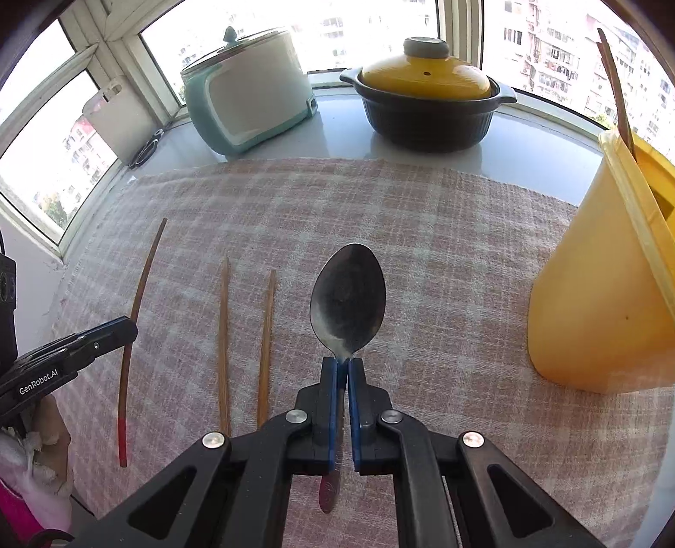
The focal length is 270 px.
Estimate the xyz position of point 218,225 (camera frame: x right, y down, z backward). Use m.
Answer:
(-0.127, -0.054, -0.263)

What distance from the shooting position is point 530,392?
0.435 feet

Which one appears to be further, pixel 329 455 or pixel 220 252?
pixel 220 252

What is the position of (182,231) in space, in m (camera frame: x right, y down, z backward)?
(-0.183, -0.054, -0.275)

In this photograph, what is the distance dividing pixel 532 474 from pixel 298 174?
34.4cm

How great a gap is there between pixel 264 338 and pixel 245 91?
0.287 m

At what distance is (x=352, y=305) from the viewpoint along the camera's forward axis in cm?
12.4

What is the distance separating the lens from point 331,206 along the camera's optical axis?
0.241 meters

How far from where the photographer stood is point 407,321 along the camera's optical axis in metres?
0.177

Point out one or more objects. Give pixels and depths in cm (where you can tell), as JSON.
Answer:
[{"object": "yellow utensil holder", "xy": [603, 297]}, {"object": "metal spoon", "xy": [348, 297], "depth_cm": 12.5}]

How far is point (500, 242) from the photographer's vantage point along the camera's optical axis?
0.192 metres

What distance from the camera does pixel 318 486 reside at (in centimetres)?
13.2

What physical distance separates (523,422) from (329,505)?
141 mm

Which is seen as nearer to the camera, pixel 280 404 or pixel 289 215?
pixel 280 404

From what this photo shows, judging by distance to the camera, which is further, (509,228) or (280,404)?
(509,228)

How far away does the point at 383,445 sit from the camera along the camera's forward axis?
0.065 m

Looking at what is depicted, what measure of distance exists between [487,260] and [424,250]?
0.052m

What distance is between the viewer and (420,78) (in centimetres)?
18.9
